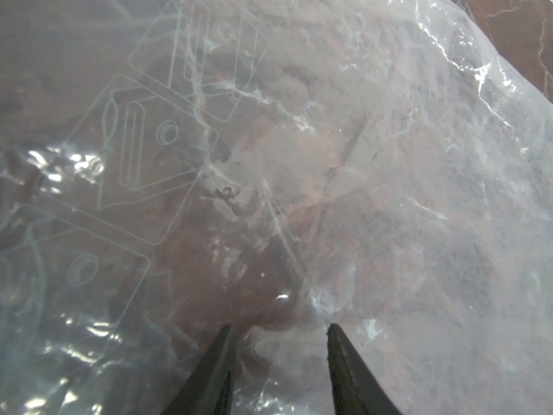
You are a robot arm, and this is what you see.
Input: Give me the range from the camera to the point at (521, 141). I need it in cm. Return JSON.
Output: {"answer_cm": 18.6}
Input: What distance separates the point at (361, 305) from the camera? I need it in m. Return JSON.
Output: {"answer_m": 0.120}
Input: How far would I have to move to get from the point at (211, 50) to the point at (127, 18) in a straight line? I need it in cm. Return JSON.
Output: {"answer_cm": 3.5}
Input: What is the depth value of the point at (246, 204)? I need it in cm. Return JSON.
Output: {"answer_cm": 10.8}
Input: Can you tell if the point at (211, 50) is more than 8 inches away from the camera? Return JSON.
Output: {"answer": false}
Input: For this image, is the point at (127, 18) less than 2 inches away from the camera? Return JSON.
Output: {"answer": false}
